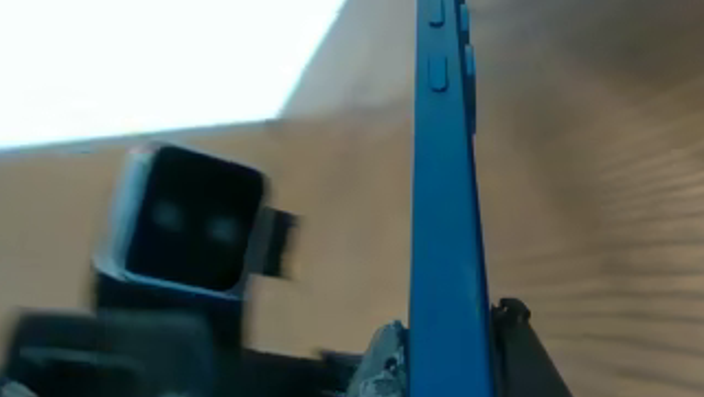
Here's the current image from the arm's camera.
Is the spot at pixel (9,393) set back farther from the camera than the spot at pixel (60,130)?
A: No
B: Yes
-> A
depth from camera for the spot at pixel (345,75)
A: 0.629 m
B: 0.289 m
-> A
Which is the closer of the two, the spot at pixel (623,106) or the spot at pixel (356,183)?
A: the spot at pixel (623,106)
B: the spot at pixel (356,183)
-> A
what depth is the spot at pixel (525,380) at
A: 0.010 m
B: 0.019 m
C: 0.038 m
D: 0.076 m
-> D
